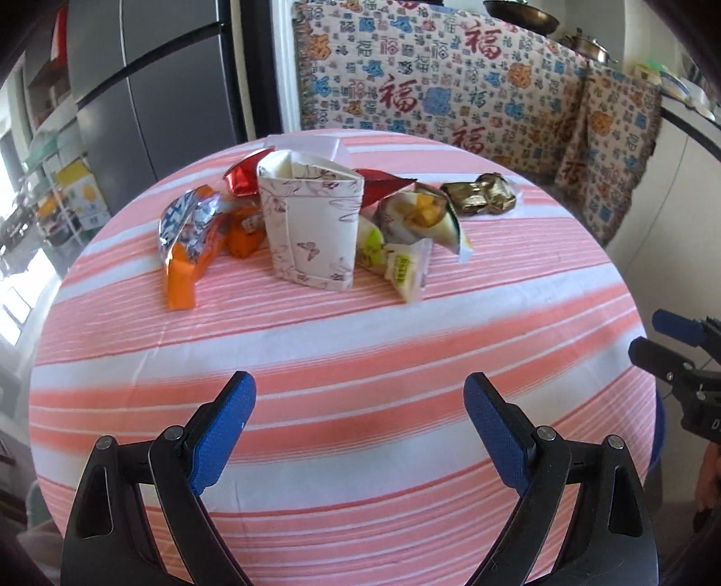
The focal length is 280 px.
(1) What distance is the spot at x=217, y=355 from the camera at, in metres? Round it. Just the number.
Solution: 0.15
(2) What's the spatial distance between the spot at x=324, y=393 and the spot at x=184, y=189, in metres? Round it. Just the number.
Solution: 0.33
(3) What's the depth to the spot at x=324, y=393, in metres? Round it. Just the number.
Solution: 0.14
